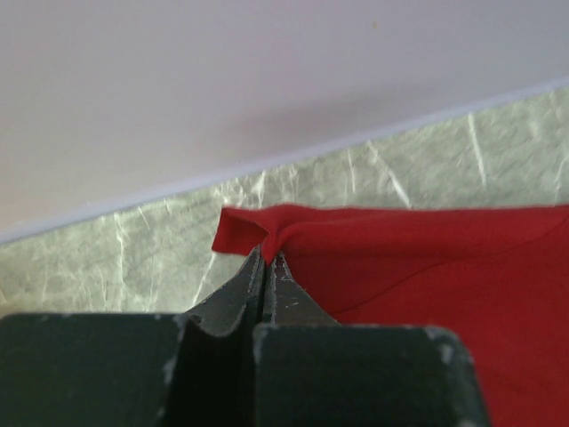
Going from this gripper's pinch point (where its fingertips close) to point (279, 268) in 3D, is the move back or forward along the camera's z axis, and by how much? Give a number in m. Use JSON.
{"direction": "back", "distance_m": 0.030}

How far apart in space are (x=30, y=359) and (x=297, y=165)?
236mm

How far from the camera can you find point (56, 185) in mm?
211

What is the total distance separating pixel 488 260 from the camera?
0.700ft

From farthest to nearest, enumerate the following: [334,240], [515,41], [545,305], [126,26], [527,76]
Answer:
[527,76], [515,41], [545,305], [334,240], [126,26]

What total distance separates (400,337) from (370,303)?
0.186m

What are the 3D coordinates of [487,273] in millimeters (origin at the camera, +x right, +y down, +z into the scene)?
(126, 36, 212)

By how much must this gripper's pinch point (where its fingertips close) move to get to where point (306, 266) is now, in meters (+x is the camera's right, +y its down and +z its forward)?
(0.018, 0.010, 0.038)

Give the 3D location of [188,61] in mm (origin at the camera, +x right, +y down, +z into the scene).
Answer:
(-43, -70, 158)

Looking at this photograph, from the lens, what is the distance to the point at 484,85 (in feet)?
0.879

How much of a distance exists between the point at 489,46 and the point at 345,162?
11.8cm

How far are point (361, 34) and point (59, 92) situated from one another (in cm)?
14.5

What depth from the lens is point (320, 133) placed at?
0.254 m

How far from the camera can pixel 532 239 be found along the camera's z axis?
0.213 m

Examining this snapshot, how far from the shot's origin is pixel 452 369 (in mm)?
31

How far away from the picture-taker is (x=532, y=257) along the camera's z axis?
21.2 cm

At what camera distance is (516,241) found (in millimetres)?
212

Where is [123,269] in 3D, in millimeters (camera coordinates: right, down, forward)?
(-105, 35, 228)

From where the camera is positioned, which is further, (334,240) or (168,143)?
(168,143)

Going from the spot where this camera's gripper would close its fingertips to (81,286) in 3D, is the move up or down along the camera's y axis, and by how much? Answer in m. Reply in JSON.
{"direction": "down", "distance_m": 0.028}

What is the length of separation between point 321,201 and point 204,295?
0.104 metres

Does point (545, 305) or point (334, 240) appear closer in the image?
point (334, 240)

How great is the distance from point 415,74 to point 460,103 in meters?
0.082

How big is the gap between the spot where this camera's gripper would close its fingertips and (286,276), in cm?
3.9

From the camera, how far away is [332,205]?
0.250 meters

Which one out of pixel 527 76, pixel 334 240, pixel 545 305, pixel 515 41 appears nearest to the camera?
pixel 334 240

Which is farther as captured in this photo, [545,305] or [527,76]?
[527,76]
